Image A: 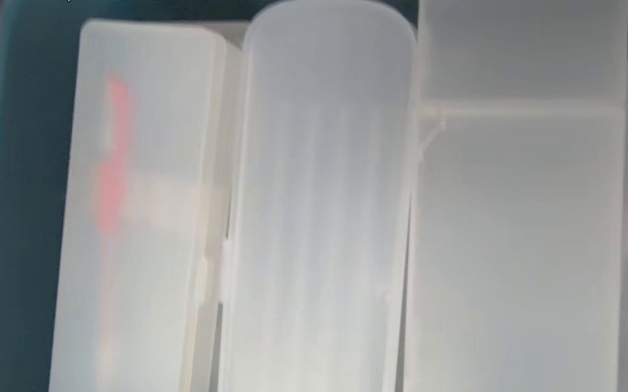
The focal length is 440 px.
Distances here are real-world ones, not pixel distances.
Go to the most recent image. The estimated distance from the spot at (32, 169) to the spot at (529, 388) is 218 mm.
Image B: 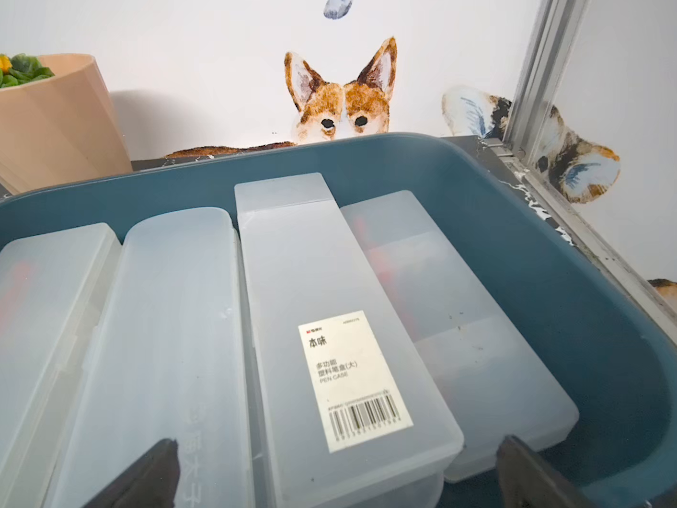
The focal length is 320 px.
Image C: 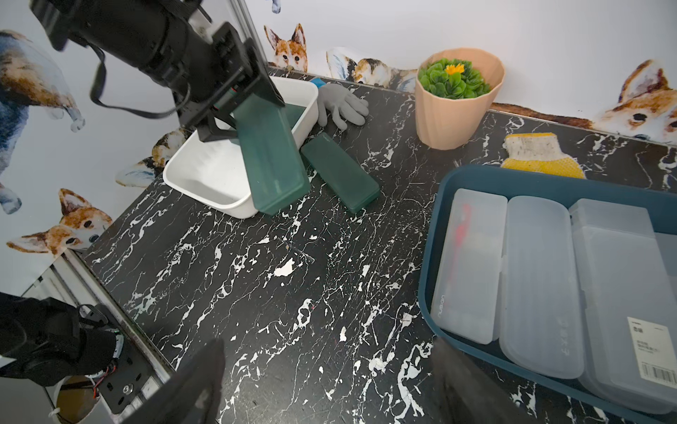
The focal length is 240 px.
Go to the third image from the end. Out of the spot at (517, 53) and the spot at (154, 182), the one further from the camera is the spot at (154, 182).
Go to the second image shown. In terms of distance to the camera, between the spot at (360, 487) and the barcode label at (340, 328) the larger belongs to the barcode label at (340, 328).
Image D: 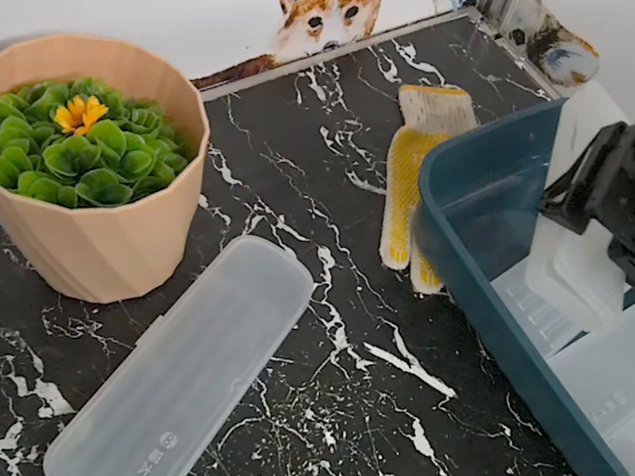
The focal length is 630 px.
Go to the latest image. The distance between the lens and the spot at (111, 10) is 541 mm.
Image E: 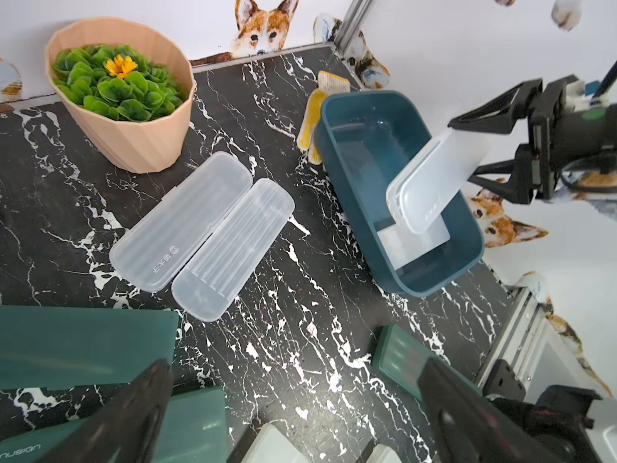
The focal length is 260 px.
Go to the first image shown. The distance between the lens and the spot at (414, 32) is 168 mm.
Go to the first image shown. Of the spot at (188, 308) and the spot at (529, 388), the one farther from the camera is the spot at (188, 308).
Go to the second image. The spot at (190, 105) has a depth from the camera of 455 mm.
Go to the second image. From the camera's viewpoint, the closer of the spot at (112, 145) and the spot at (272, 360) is the spot at (272, 360).
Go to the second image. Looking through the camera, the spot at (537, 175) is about 457 mm away.
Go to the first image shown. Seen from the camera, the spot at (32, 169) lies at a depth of 206 mm.
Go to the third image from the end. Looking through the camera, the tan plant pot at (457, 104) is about 377 mm away.
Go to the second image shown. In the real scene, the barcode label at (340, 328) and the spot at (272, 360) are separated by 34 mm, point to point.
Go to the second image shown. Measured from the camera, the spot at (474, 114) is 471 mm away.
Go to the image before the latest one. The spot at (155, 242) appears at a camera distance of 421 mm.
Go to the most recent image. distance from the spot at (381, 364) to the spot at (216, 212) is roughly 319 mm
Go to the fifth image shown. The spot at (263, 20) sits 491 mm from the camera.
